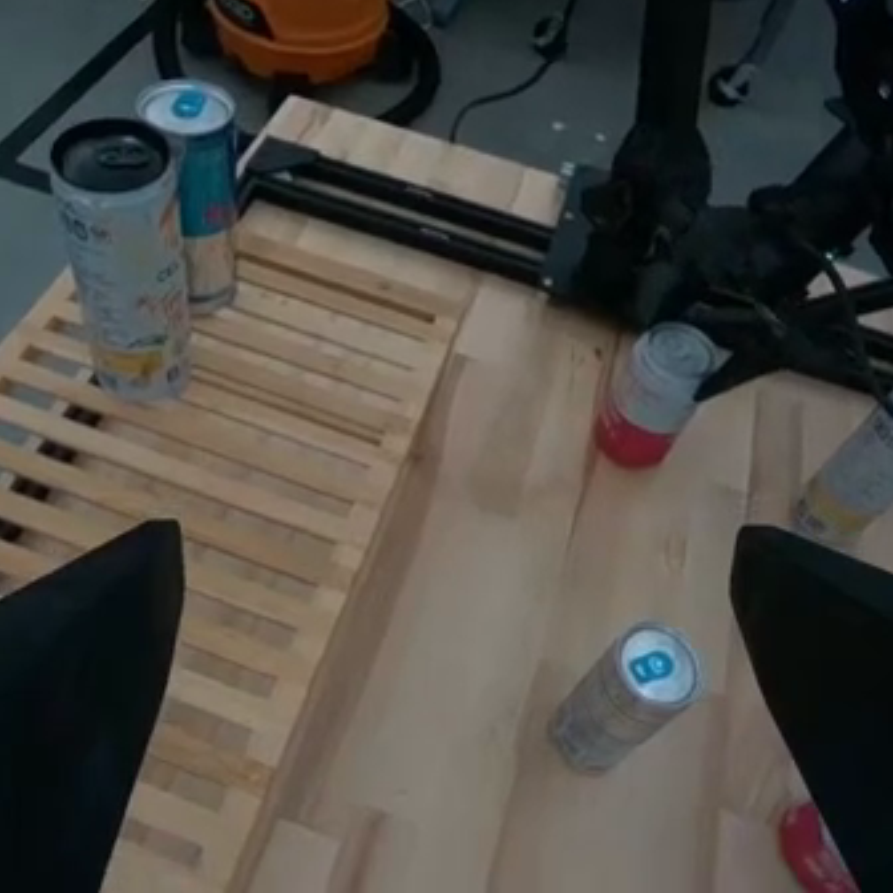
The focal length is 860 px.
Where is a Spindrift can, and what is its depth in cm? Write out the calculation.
Pixel: (184, 107)
Opposite edges: (179, 81), (236, 286)
Size in pixels = √((236 - 179)² + (286 - 81)²) = 213 px
Actual size ≈ 12.7 cm
Depth = focal length · actual size / size in pixels = 860 · 12.7 / 213 = 51.3 cm
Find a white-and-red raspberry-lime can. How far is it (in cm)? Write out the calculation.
Pixel: (668, 365)
Opposite edges: (615, 375), (691, 413)
Size in pixels = √((691 - 615)² + (413 - 375)²) = 85 px
Actual size ≈ 6.7 cm
Depth = focal length · actual size / size in pixels = 860 · 6.7 / 85 = 67.8 cm
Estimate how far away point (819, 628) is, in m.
0.09
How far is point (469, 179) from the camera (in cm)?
93.2
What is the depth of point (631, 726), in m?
0.50
